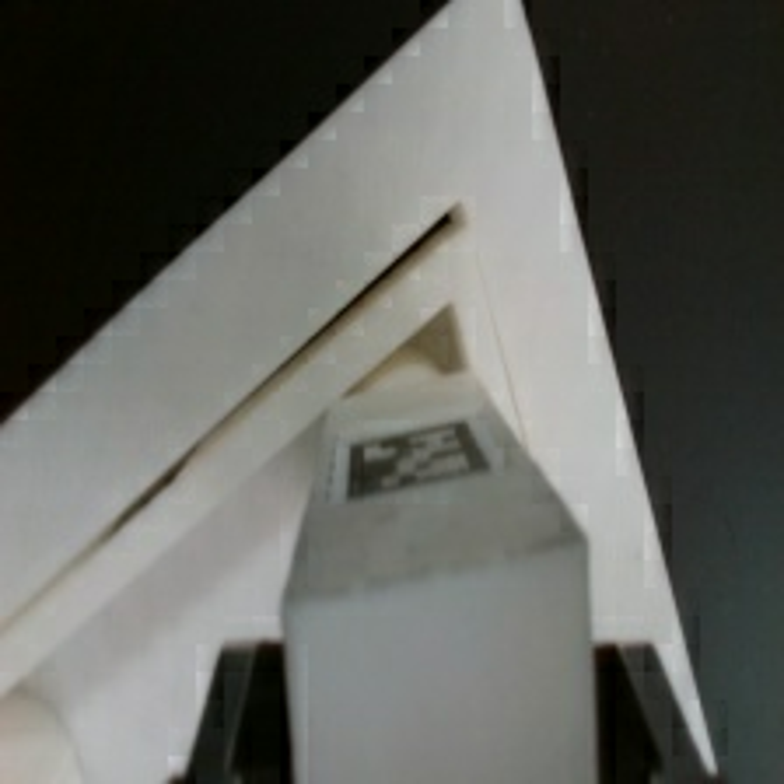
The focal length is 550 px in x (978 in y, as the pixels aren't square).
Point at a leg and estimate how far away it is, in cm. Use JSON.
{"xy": [428, 579], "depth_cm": 5.8}
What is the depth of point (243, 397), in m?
0.11
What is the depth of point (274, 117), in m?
0.14
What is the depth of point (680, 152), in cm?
14.1
